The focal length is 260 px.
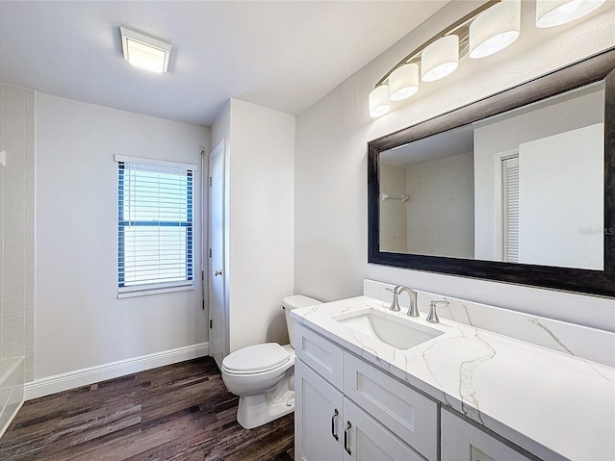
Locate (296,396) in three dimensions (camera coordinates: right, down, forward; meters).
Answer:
(-0.06, 0.87, 1.37)

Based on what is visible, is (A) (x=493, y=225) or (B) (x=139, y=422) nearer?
(A) (x=493, y=225)

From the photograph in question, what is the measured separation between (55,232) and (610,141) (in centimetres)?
328

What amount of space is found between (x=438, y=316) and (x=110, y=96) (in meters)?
2.81

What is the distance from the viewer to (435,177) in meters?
1.37

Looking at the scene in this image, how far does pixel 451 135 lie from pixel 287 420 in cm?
204

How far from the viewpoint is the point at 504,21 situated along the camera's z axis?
0.96 meters

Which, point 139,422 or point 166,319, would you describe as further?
point 166,319

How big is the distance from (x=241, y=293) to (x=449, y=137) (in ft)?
5.96

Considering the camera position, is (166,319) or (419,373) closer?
(419,373)

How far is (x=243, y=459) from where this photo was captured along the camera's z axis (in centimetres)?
148

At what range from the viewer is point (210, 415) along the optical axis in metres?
1.84

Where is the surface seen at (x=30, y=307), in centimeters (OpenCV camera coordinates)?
(-215, 60, 203)

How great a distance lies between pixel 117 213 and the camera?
2366mm

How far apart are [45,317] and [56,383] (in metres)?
0.54

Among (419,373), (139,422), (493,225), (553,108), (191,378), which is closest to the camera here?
(419,373)

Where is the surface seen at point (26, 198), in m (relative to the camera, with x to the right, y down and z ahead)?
(-2.16, -0.24, 2.01)

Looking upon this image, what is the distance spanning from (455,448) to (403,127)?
141 cm

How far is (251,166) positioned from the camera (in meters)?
2.23

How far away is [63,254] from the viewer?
2.15m

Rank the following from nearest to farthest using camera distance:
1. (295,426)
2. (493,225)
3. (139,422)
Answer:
(493,225) < (295,426) < (139,422)

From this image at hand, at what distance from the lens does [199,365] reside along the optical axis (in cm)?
255

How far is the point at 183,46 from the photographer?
1.54m
